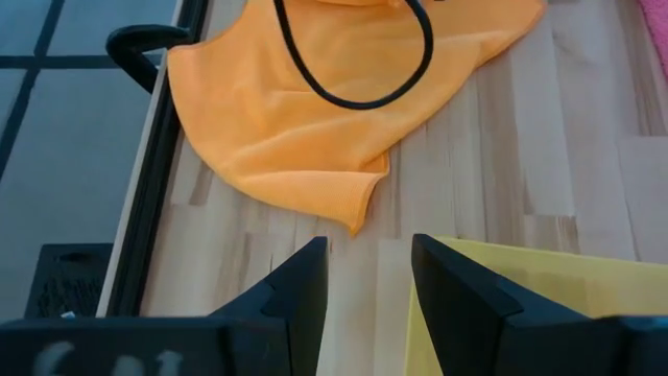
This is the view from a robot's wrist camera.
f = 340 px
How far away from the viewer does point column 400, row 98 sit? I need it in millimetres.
344 millimetres.
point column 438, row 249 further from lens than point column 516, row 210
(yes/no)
No.
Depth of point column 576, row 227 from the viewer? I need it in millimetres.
296 millimetres.
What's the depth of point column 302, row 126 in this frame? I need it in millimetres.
348 millimetres.
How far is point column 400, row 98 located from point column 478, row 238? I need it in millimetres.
156 millimetres.
